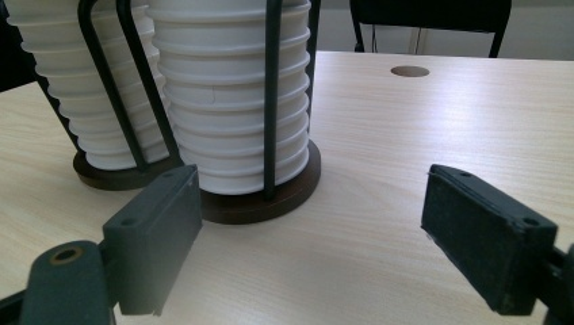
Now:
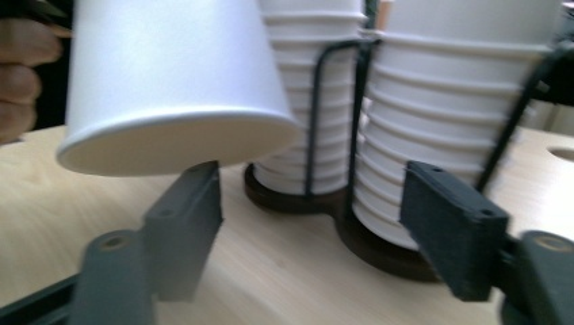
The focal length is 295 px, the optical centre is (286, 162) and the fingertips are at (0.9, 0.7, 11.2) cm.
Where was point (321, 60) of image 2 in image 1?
[85, 16]
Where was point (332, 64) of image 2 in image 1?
[96, 19]
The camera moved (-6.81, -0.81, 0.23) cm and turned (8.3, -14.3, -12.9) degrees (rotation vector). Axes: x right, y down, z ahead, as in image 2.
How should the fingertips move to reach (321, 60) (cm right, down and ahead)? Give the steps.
Same point in image 1: (85, 16)
Lens distortion: small
With the camera's turn undone = (85, 16) rotated by (-8.3, 14.3, 12.9) degrees = (212, 52)
Parallax in x = 212 - 321 = -109 px
Pixels from centre = 212 - 286 = -74 px
Depth = (focal length × move right - pixels from centre × move ahead) / parallax = (295 × (-6.81) - (-74) × 0.23) / (-109) = (-2008.95 - (-17.02)) / (-109) = -1991.93 / (-109) = 18.3 cm
Right of the camera = (x - centre x) × depth / focal length = (321 - 286) × 18.3 / 295 = 2.2 cm
Down from the camera = (y - centre y) × depth / focal length = (60 - 162) × 18.3 / 295 = -6.3 cm
From the fingertips = (right, down, depth) - fingertips = (2.2, -6.3, 18.3) - (0.9, 0.7, 11.2) = (1.3, -7.0, 7.1) cm
Would the fingertips close on that exact spot? no
